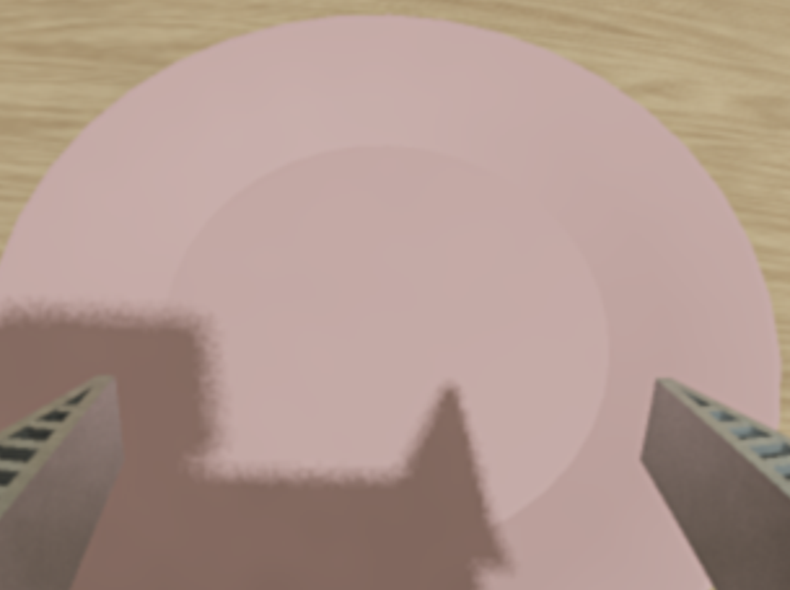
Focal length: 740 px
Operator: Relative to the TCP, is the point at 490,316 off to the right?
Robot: yes
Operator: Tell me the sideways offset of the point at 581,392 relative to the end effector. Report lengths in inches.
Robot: 2.5 inches to the right
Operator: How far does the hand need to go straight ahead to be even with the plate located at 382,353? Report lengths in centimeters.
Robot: ~9.2 centimeters
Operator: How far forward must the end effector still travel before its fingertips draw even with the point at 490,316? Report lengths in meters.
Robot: ~0.100 meters
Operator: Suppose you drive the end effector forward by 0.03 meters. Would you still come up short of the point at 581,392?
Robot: yes
